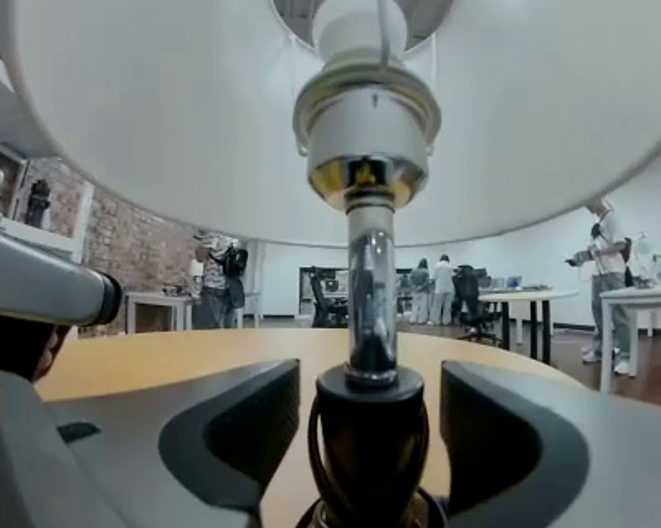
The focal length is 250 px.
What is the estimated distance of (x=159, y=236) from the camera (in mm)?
2298

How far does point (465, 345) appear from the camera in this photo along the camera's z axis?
0.58m

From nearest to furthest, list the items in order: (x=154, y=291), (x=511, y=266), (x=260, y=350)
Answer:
(x=260, y=350)
(x=154, y=291)
(x=511, y=266)

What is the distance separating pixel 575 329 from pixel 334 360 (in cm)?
399.8

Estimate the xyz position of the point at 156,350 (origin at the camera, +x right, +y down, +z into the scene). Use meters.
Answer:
(-0.415, 0.210, 0.537)

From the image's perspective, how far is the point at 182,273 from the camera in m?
2.79

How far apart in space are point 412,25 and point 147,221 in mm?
2832

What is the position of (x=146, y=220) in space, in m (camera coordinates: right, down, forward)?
(-1.719, -0.361, 2.071)

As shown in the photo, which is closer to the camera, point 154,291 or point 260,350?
point 260,350

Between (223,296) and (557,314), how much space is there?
14.341 ft

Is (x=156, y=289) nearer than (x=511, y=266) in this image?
Yes

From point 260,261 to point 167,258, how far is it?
3165 mm

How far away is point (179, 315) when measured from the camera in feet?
5.97

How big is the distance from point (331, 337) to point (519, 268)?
4354 mm

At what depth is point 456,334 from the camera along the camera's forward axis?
3619 mm

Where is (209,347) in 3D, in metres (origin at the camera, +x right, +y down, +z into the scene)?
(-0.313, 0.216, 0.616)

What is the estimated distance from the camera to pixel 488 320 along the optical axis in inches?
107.36

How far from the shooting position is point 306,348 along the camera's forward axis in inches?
24.94

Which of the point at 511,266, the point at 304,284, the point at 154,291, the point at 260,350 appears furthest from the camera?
the point at 304,284

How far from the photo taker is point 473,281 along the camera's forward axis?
2733mm

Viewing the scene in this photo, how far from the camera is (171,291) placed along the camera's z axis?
1.95m

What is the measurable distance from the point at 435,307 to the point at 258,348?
4.63 metres
